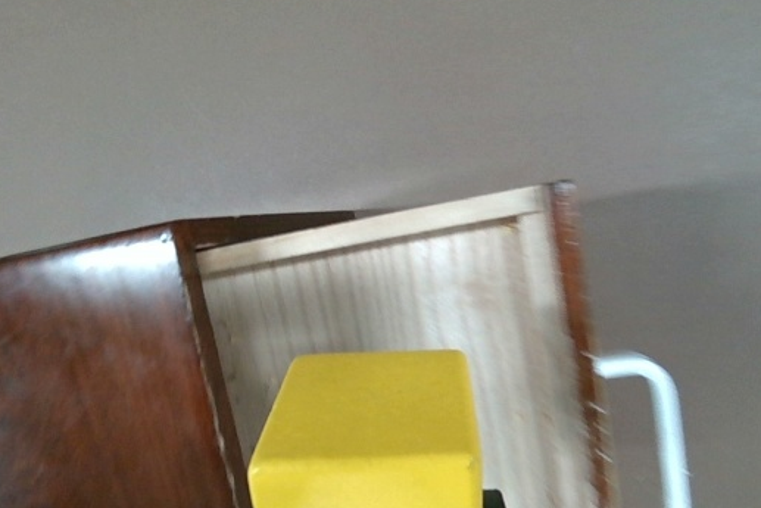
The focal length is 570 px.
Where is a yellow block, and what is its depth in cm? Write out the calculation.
Pixel: (370, 485)
Edge pixels: (251, 492), (482, 485)
Apparent size = sqrt((482 - 251)^2 + (492 - 485)^2) = 231 px
True size ≈ 5.1 cm
Depth = focal length * true size / apparent size = 570 * 5.1 / 231 = 12.6 cm
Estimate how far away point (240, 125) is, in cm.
41.2
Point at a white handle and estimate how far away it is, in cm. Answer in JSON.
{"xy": [673, 457], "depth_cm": 38.2}
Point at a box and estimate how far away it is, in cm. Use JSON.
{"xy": [61, 426], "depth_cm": 21.9}
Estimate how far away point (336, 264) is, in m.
0.240
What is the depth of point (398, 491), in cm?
12.5
